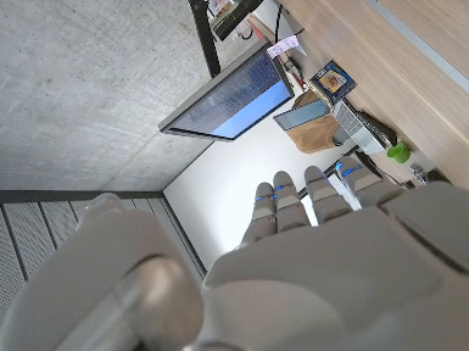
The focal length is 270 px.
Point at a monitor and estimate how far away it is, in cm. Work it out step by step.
Location: (245, 93)
Endpoints: (191, 136), (281, 64)
Apparent size = sqrt((281 - 191)^2 + (136 - 64)^2) = 115 px
Real size: about 36.5 cm
Distance from the camera = focal length * real size / apparent size = 270 * 36.5 / 115 = 85.7 cm
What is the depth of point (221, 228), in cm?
249.0
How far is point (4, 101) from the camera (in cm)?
114.7
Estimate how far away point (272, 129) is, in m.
2.432
